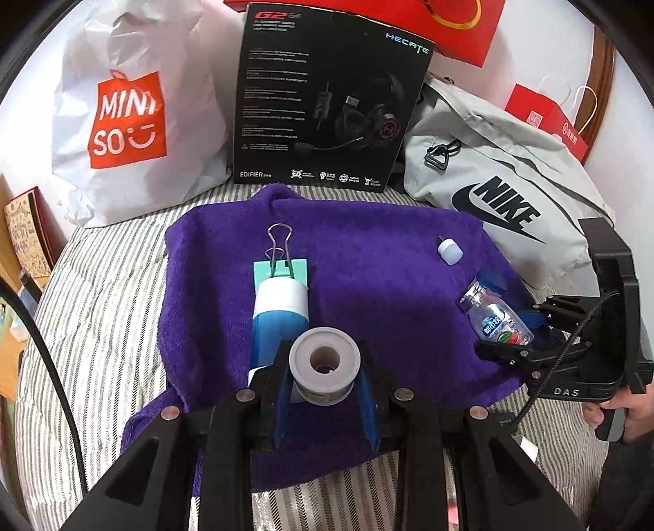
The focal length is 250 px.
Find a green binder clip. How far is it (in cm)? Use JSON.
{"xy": [280, 266], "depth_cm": 19.0}
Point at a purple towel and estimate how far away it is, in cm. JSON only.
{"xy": [368, 228], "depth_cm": 25.1}
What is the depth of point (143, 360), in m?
0.143
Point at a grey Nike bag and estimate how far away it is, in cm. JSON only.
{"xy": [502, 191], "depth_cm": 24.5}
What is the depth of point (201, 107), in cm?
17.4
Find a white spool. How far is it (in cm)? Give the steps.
Position in the image: (324, 382)
Opposite edges: (289, 366), (361, 366)
Apparent size = 361 - 289 = 72 px
Actual size ~ 2.8 cm
Depth = focal length * actual size / apparent size = 250 * 2.8 / 72 = 9.7 cm
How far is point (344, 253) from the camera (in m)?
0.236
